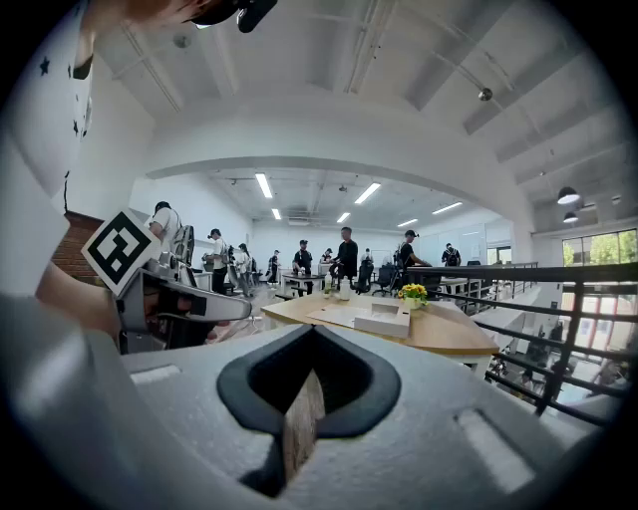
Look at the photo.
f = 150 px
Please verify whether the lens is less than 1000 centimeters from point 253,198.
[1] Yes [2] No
1
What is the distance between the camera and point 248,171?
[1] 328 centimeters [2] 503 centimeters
1
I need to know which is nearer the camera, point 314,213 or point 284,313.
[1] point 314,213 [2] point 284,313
2
